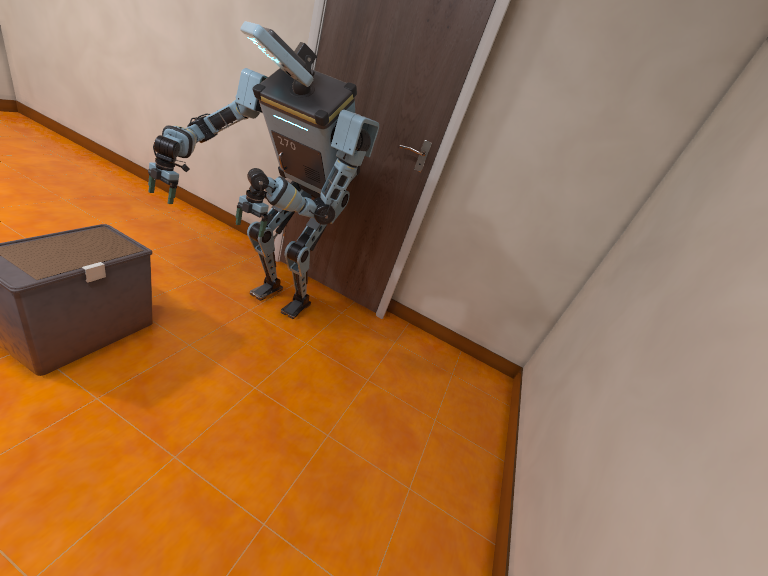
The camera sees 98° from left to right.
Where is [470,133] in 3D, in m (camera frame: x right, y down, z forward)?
(0.436, -0.778, 1.691)

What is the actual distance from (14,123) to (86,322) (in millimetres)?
2985

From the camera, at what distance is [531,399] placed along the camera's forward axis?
164.4cm

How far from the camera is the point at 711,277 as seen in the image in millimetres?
858

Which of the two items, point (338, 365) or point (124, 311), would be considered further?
point (338, 365)

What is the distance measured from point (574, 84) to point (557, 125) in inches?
6.48

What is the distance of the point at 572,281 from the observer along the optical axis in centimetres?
175.9

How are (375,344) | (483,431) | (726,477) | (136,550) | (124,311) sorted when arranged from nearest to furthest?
(726,477)
(136,550)
(124,311)
(483,431)
(375,344)

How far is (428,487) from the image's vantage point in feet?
4.37

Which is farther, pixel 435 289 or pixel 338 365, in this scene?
pixel 435 289

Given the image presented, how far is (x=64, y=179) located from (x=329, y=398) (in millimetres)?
2515

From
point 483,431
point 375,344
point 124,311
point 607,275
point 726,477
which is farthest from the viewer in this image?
point 375,344

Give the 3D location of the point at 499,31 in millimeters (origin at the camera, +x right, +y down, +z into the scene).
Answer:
(515, -1143, 1496)

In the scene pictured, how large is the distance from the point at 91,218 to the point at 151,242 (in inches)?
16.13

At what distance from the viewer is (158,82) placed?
233.5 centimetres

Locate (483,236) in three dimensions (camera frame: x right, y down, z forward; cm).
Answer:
(54.9, -28.4, 185.3)

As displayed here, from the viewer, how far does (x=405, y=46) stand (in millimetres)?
1567

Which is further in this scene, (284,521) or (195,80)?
(195,80)

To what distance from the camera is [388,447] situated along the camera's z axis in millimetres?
1422

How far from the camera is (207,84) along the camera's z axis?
2.19 m

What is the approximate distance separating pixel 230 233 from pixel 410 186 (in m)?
1.45

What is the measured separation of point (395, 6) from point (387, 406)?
6.052 ft

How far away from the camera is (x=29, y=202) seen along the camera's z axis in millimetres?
2030
